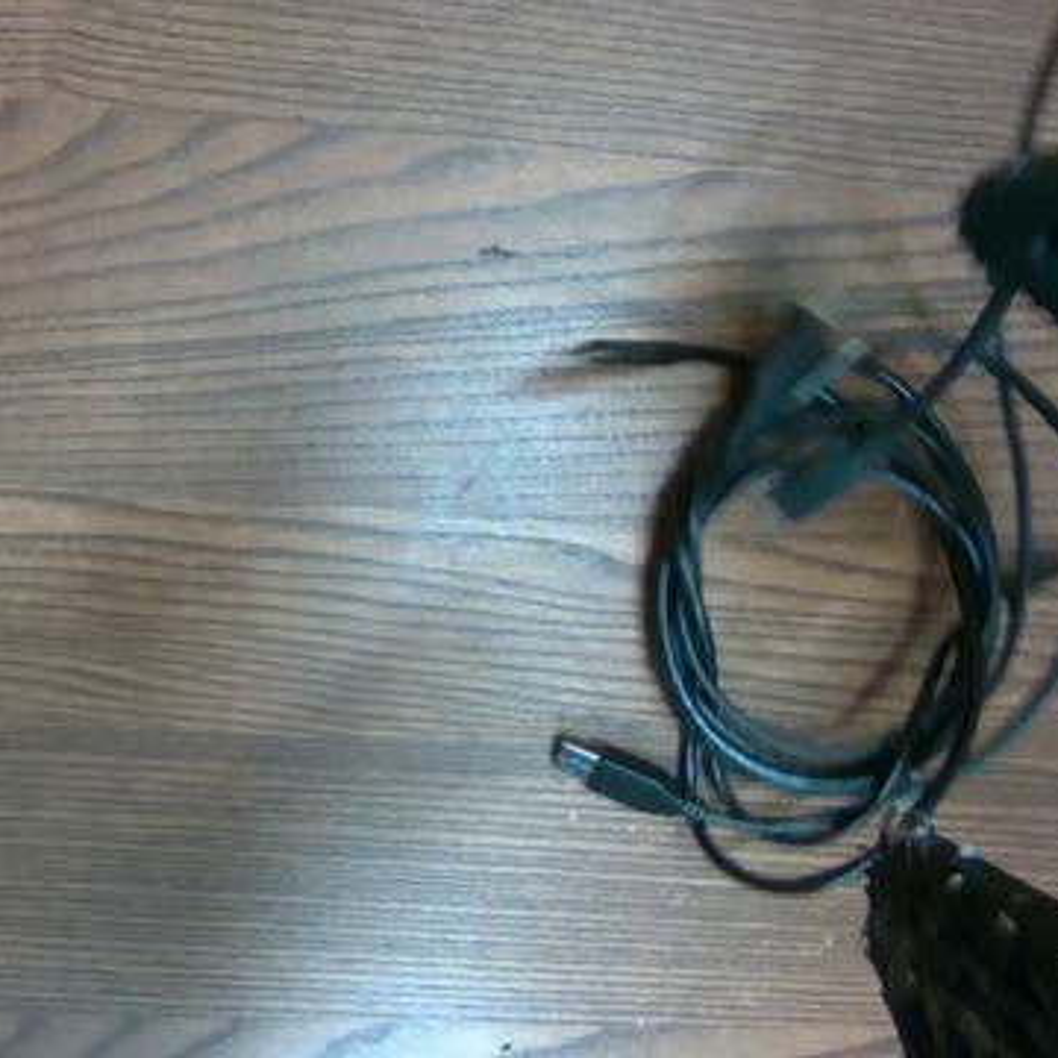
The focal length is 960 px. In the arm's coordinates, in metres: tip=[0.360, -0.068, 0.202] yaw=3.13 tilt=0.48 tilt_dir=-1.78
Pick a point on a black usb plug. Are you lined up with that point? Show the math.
Black usb plug: pixel (612, 774)
Going straight down, the gripper lands at: (355, 644)
Error right in the image ≈ 0.082 m
Error up in the image ≈ -0.041 m
Image right, in the arm's axes = (cos(yaw), sin(yaw)) = (cos(3.13), sin(3.13)) = (-1.000, 0.012)
Image up, in the arm's axes = (-sin(yaw), cos(yaw)) = (-0.012, -1.000)
Move = error right × image right + error up × image up = 0.082 × (-1.000, 0.012) + (-0.041) × (-0.012, -1.000) = (-0.082, 0.042) m
Target = tip + move = (0.360, -0.068) + (-0.082, 0.042) = (0.278, -0.026) m
Distance to move = √((-0.082)² + 0.042²) = 0.092 m
Lined up (within 0.02 m)? 0.092 ≥ 0.02, so no
